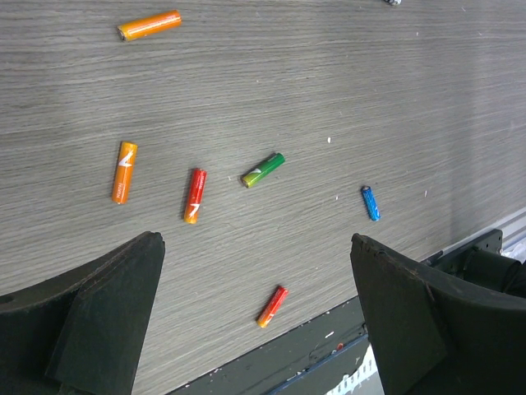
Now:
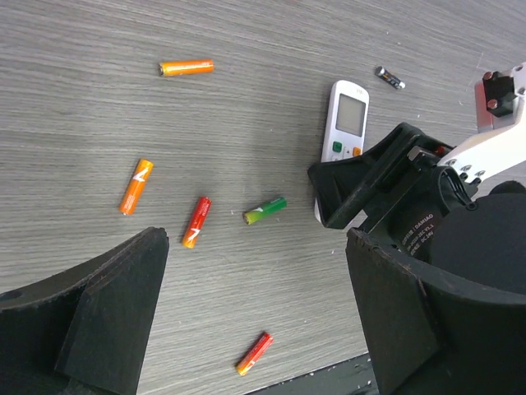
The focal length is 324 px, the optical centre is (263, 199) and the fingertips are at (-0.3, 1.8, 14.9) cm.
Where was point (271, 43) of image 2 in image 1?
out of view
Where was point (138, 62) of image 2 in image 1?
[93, 28]
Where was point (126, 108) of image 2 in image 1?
[93, 87]
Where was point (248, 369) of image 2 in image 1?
[268, 321]
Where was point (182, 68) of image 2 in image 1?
[146, 28]
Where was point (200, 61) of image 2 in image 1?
[165, 15]
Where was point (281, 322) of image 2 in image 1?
[293, 273]
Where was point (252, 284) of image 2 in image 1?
[261, 244]
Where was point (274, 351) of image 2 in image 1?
[291, 300]
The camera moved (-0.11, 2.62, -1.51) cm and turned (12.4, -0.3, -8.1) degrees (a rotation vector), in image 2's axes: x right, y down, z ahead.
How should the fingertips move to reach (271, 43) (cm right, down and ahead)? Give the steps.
Same point in image 1: out of view, so can't triangulate
Depth ≈ 29.7 cm
Right of the camera = (x - centre x) × depth / focal length = (271 - 263) × 29.7 / 324 = 0.7 cm
Down from the camera = (y - centre y) × depth / focal length = (43 - 199) × 29.7 / 324 = -14.3 cm
From the fingertips = (right, down, depth) - fingertips = (0.7, -14.3, 29.7) - (-0.3, 1.8, 14.9) = (1.0, -16.1, 14.8) cm
Is that point where the fingertips would close? no
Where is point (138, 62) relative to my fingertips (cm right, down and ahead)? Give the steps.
Same point in image 1: (93, 28)
Lens distortion: small
Corrected for the turn = (93, 28) rotated by (-12.4, 0.3, 8.1) degrees = (129, 90)
Parallax in y = 90 - 62 = 28 px
Pixels from centre = 90 - 199 = -109 px
Depth = (focal length × move down - pixels from centre × move ahead) / parallax = (324 × 2.62 - (-109) × (-1.51)) / 28 = (848.88 - 164.59) / 28 = 684.29 / 28 = 24.4 cm
Right of the camera = (x - centre x) × depth / focal length = (138 - 263) × 24.4 / 324 = -9.4 cm
Down from the camera = (y - centre y) × depth / focal length = (62 - 199) × 24.4 / 324 = -10.3 cm
From the fingertips = (right, down, depth) - fingertips = (-9.4, -10.3, 24.4) - (-0.3, 1.8, 14.9) = (-9.1, -12.1, 9.5) cm
Is that point where the fingertips would close? no
